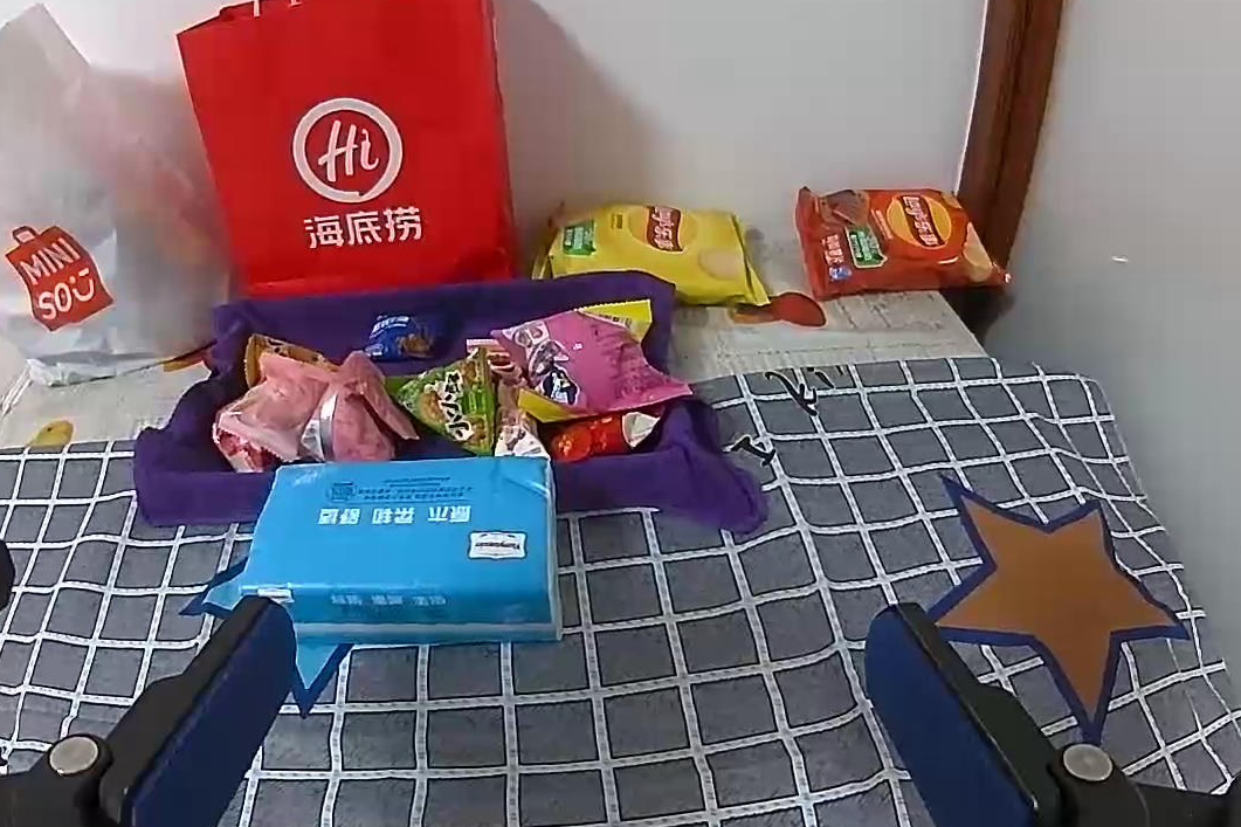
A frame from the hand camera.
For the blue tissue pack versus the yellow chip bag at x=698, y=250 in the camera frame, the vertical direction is down.
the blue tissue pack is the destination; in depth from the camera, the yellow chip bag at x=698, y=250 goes closer
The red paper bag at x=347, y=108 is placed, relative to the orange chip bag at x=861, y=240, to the left in this shot.
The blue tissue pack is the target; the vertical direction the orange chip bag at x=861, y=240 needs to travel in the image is down.
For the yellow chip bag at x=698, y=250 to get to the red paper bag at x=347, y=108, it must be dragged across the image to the left.
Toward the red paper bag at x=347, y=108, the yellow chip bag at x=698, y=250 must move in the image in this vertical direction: up.
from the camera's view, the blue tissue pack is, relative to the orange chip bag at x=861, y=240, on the left.
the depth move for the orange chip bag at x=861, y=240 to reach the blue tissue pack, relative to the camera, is closer
